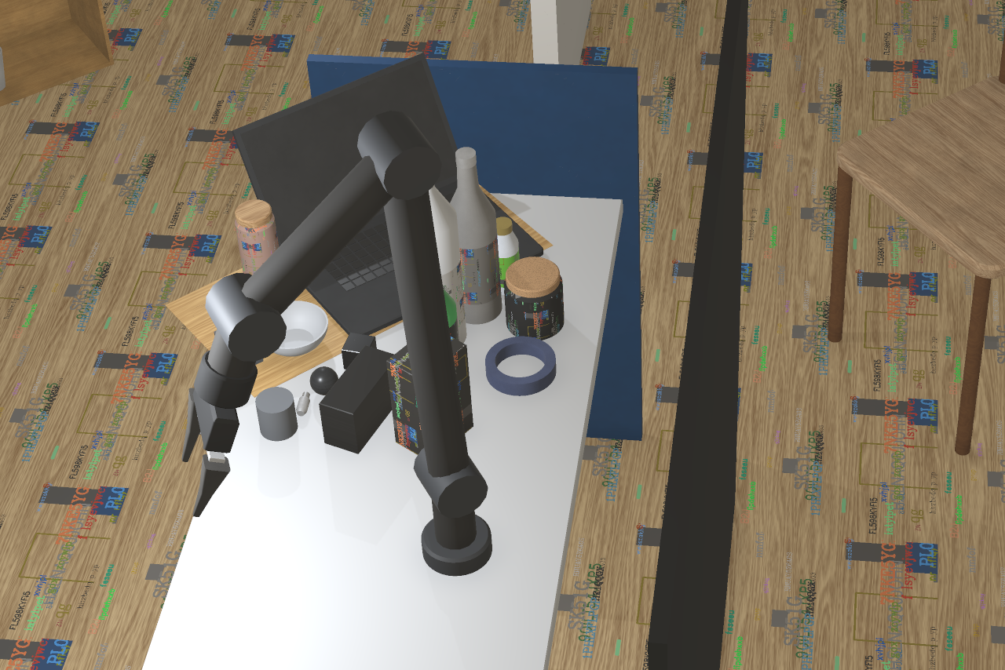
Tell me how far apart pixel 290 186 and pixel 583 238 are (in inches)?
18.69

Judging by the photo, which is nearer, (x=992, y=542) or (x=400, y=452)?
(x=400, y=452)

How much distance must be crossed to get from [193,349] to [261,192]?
999 millimetres

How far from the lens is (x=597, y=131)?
375.5 cm

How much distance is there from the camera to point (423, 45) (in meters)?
5.236

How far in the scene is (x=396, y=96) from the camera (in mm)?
3635

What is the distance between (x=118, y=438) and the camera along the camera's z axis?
169.53 inches

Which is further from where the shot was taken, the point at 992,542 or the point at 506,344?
the point at 992,542

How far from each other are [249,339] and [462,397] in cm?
63.8

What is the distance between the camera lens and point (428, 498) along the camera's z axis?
125.08 inches

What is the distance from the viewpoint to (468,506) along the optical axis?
9.809ft

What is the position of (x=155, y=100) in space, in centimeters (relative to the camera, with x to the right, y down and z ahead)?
(-79.1, -53.7, 512.7)

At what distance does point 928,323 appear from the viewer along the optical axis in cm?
443.0

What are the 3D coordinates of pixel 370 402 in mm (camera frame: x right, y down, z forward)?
(-191, 97, 3237)

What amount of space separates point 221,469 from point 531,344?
79.1 cm

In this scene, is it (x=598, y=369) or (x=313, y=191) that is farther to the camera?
(x=598, y=369)

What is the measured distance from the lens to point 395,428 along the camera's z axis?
324.3 cm
